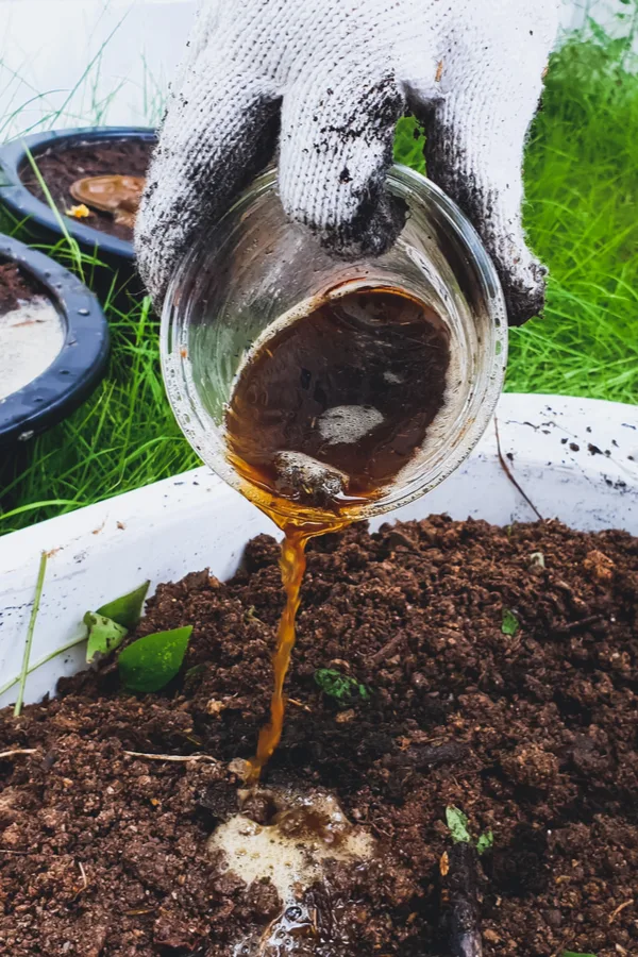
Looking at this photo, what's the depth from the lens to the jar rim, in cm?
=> 36.7 centimetres
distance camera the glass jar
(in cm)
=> 39.2 centimetres
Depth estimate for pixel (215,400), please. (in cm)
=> 38.3 centimetres
